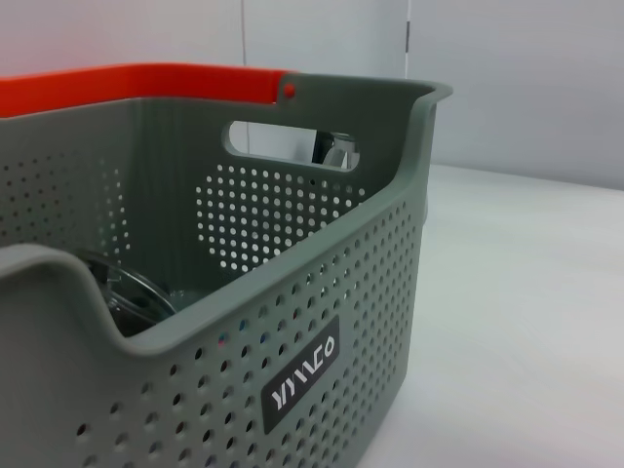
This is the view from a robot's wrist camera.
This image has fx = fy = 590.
Depth of the spot at <241, 202> from the viewer?
[A] 106.3 centimetres [B] 69.7 centimetres [C] 29.9 centimetres [D] 45.7 centimetres
D
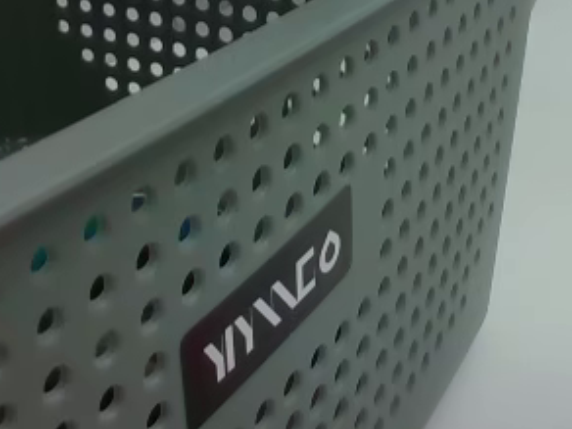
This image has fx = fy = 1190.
Depth of the spot at <516, 359> from the viewer?
[A] 63.2 centimetres [B] 23.2 centimetres [C] 38.3 centimetres [D] 14.1 centimetres
C
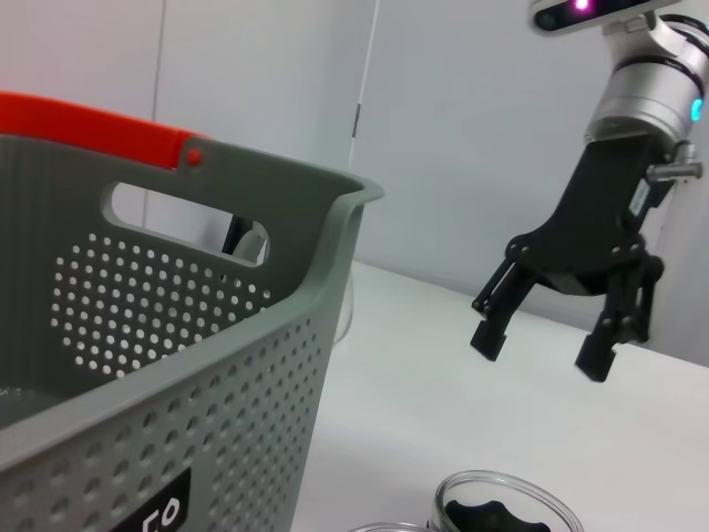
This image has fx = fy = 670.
Depth of the spot at <78, 295> from the viewer?
[A] 41.7 centimetres [B] 22.5 centimetres
A
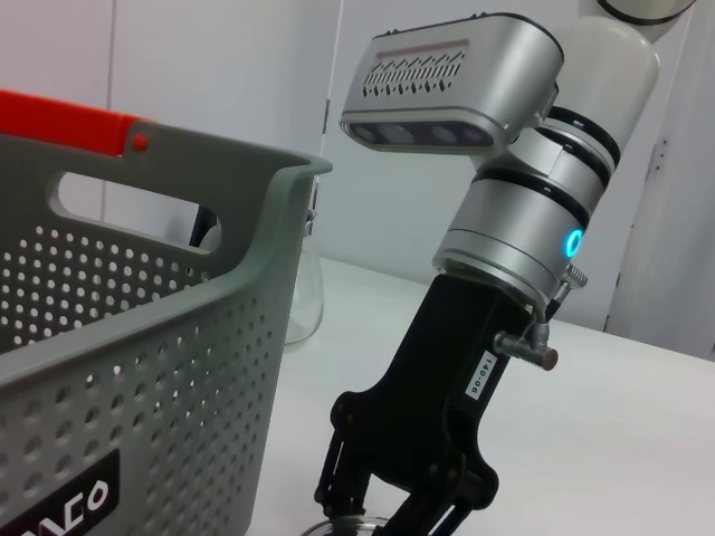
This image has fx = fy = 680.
Depth of the spot at <553, 499> from the viewer?
[A] 30.5 centimetres [B] 43.3 centimetres
B
